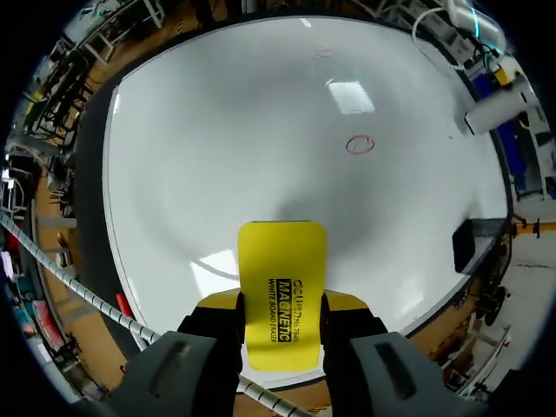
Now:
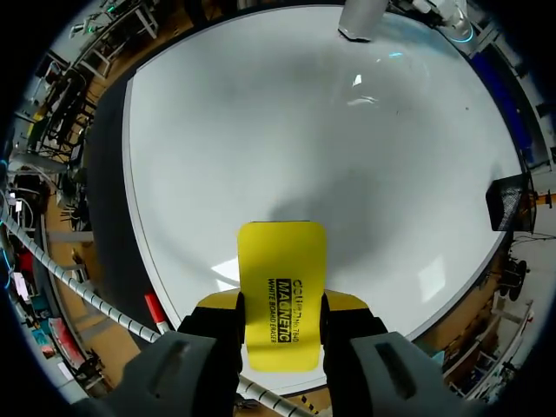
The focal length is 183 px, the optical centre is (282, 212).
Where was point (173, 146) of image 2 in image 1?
[140, 171]
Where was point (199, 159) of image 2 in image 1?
[159, 187]
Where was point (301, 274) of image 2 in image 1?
moved
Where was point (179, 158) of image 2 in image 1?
[144, 183]
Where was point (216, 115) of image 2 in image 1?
[176, 146]
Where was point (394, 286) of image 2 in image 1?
hidden
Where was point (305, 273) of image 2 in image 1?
moved
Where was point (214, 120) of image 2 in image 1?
[173, 150]
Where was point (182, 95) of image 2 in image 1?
[152, 118]
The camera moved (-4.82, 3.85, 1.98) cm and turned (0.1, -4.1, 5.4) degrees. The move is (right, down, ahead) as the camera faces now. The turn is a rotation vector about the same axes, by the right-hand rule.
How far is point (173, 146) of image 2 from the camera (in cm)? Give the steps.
Same point in image 1: (140, 171)
Lens distortion: too large to triangulate
Estimated depth ≈ 17.0 cm
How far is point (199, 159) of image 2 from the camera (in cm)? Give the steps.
Same point in image 1: (159, 187)
Lens distortion: too large to triangulate
Estimated depth ≈ 16.7 cm
